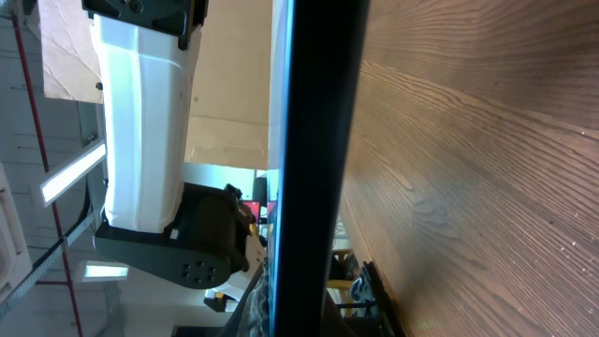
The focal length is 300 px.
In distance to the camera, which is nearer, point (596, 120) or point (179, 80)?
point (179, 80)

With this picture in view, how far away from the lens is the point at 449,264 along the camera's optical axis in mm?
374

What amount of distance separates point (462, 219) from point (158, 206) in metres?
0.332

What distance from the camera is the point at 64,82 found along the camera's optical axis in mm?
811

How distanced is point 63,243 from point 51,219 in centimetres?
33.6

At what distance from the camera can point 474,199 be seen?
13.50 inches

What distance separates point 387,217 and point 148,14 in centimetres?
48.8

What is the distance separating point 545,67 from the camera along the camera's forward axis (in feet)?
0.894

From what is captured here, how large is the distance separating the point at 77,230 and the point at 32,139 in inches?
47.19

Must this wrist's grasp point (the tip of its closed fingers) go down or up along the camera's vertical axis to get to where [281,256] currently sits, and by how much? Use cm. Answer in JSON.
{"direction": "up", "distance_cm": 1.9}

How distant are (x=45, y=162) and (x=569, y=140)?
4655 mm

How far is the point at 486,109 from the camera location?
0.338 metres

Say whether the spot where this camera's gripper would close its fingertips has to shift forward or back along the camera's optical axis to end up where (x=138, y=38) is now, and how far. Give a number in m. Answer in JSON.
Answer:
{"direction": "forward", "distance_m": 0.088}

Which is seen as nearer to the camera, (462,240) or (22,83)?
(462,240)

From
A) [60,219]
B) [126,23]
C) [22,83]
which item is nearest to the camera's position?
[126,23]

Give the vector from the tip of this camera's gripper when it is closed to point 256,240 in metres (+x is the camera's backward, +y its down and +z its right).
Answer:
(-0.276, 0.054, -0.048)

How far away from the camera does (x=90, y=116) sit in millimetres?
3497

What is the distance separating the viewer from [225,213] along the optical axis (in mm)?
329

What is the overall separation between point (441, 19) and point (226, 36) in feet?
1.882

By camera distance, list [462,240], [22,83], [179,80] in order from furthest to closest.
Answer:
1. [22,83]
2. [462,240]
3. [179,80]

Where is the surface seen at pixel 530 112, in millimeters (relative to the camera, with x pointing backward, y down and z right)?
(-283, -51, 220)

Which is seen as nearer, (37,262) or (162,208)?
(162,208)

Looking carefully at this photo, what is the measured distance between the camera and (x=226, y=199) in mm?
345

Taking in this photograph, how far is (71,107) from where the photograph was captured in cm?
345.1

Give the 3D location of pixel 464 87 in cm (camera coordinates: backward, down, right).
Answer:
(-37.6, -9.9, 20.9)

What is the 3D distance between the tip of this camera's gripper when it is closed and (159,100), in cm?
17.0

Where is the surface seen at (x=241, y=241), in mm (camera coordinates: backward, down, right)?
(-345, 84, -62)
